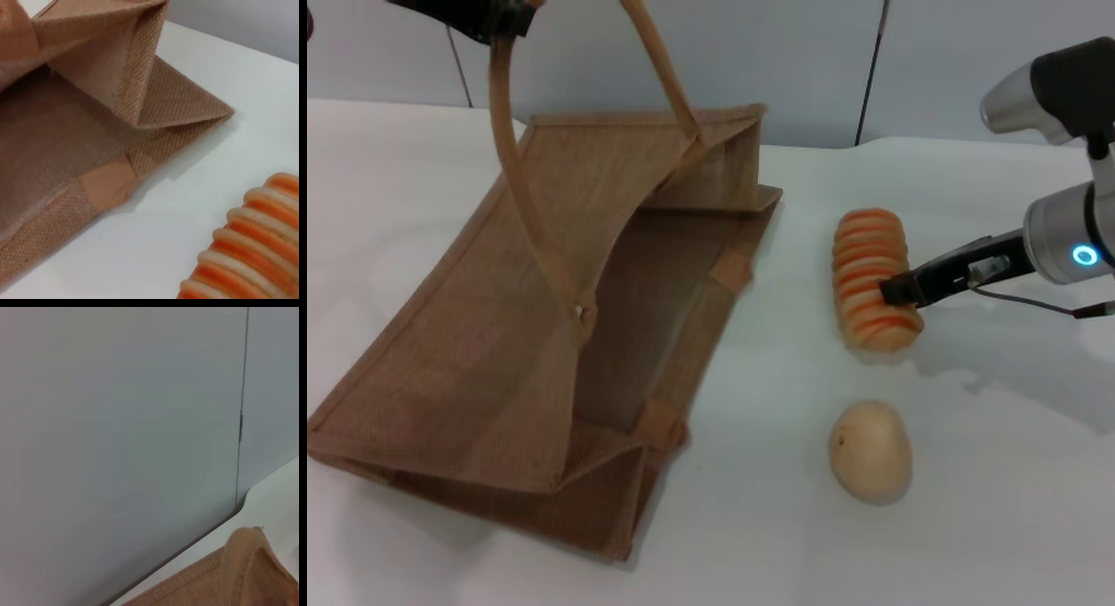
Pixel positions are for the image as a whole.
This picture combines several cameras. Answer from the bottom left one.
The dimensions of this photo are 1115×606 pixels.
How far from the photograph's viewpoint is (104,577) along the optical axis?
0.48 m

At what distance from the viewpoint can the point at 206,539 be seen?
0.53 m

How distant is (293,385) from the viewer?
51.7 centimetres

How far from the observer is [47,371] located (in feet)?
0.98

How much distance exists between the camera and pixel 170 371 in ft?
1.23

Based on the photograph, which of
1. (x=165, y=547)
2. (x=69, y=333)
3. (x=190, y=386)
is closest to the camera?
(x=69, y=333)

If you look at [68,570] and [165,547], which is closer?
[68,570]

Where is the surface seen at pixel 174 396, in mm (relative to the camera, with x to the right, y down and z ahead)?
(26, -62, 394)

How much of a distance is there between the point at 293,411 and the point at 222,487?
0.492 ft

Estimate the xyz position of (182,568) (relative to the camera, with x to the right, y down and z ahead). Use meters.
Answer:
(0.044, 0.147, 0.499)

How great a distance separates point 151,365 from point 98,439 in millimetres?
86

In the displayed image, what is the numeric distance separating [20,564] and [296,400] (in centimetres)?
41.6

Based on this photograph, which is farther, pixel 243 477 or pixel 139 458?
pixel 243 477

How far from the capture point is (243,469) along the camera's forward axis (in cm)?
55.1

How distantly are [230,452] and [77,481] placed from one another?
8.95 inches

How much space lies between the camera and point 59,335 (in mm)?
290

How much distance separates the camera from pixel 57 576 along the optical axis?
16.79 inches
